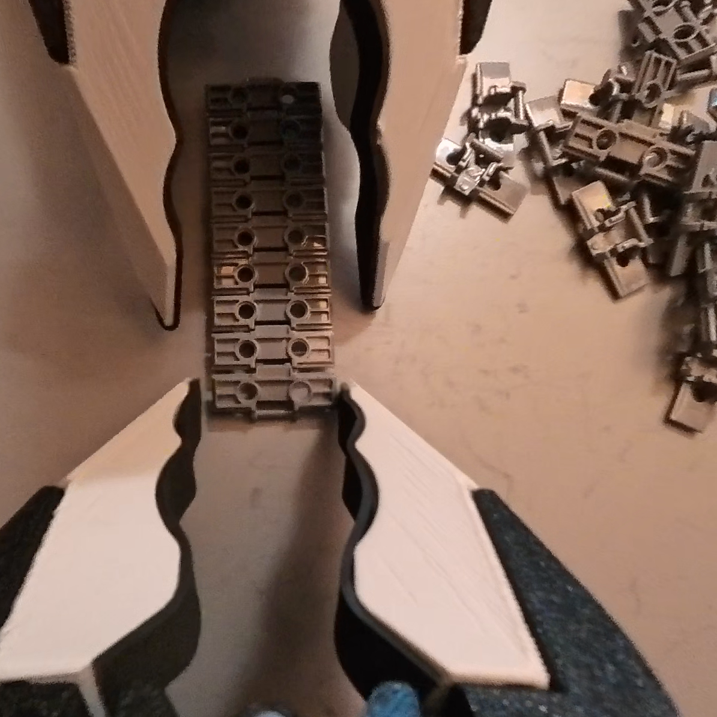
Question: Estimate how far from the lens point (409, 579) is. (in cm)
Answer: ~7.3 cm

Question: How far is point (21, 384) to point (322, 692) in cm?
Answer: ~13.5 cm

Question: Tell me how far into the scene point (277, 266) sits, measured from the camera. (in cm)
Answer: ~15.9 cm

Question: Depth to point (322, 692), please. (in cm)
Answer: ~13.3 cm

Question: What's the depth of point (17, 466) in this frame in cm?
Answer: ~13.3 cm

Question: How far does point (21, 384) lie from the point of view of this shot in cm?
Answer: ~13.9 cm

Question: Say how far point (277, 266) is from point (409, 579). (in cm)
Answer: ~11.2 cm

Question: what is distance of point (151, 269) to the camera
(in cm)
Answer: ~12.9 cm

